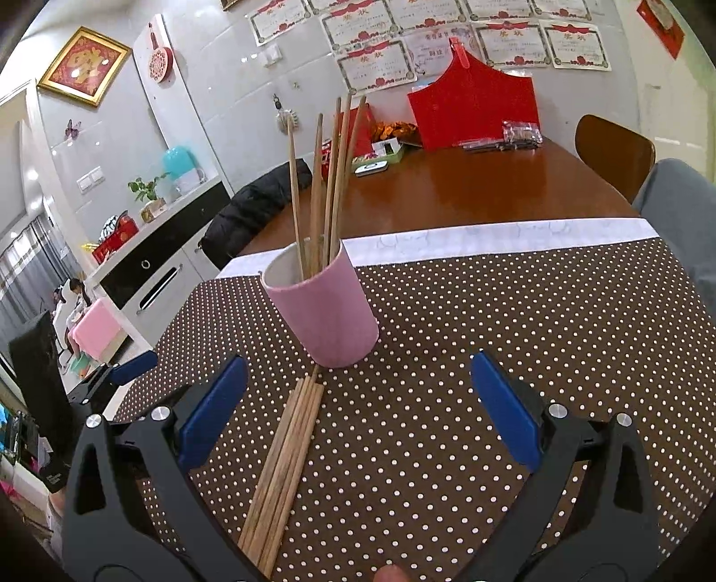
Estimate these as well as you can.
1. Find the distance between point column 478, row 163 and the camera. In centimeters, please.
It's about 60.8 cm away.
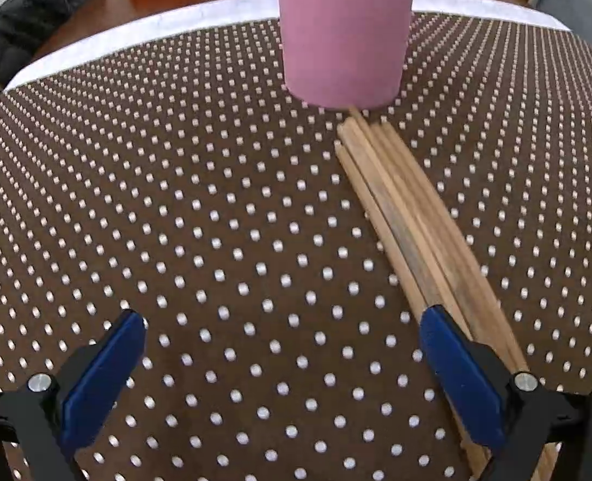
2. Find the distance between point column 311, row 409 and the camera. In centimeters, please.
It's about 10.9 cm away.
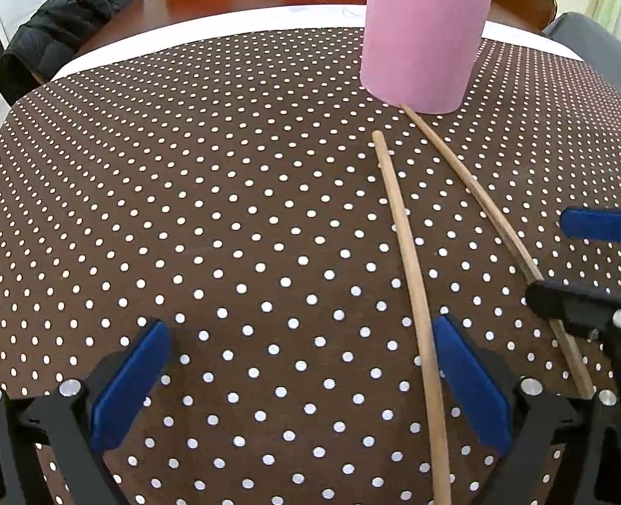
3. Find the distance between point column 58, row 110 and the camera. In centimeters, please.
It's about 18.7 cm away.
